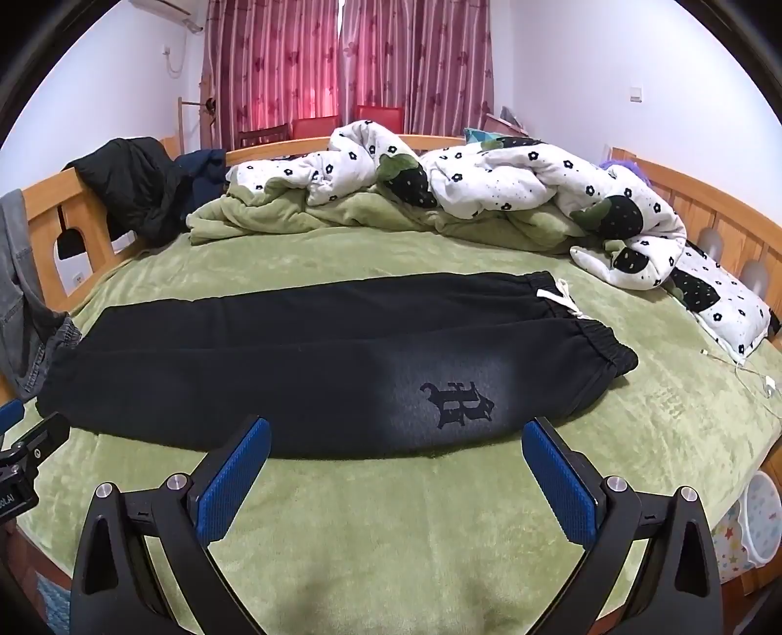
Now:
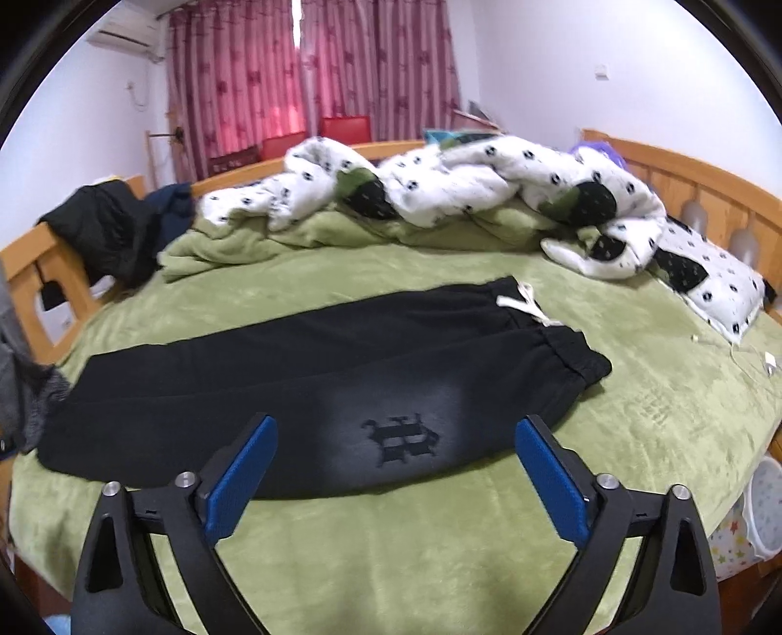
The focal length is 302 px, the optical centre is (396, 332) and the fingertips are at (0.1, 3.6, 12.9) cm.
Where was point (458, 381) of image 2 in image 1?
[506, 357]
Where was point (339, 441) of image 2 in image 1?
[398, 401]
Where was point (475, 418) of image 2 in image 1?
[524, 391]
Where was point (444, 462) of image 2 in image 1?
[500, 427]
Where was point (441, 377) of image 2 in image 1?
[491, 351]
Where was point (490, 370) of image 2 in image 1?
[533, 350]
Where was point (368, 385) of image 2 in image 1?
[423, 353]
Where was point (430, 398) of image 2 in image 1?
[482, 370]
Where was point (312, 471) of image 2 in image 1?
[372, 428]
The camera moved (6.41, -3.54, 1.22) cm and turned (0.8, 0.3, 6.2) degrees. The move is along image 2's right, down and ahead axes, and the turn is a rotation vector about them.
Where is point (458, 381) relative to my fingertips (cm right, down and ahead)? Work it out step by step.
Match in image 1: (506, 357)
Lens distortion: too large to triangulate
Depth by eye ≈ 32.7 cm
Right of the camera ≈ 6.9 cm
Down from the camera ≈ 5.5 cm
From the fingertips = (right, down, depth) − fingertips = (6.9, 5.5, 32.7) − (0.1, 3.6, 12.9) = (6.8, 1.9, 19.8) cm
Would closing now pinch that exact spot? no
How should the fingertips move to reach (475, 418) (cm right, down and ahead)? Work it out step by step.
Match in image 1: (524, 391)
Lens distortion: too large to triangulate
Depth by eye ≈ 29.2 cm
Right of the camera ≈ 8.1 cm
Down from the camera ≈ 8.8 cm
From the fingertips = (right, down, depth) − fingertips = (8.1, 8.8, 29.2) − (0.1, 3.6, 12.9) = (8.0, 5.2, 16.3) cm
Would closing now pinch that exact spot? no
